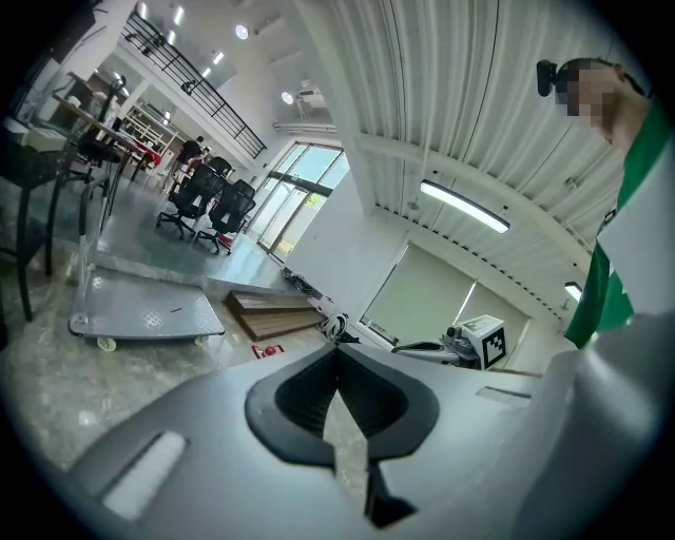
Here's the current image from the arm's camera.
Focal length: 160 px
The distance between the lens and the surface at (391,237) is 3.405m.
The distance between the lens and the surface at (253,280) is 2.214m.
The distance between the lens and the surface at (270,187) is 5.502m.
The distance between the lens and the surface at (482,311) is 2.651m.
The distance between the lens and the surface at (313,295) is 3.497m.
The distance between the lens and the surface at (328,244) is 3.835m.
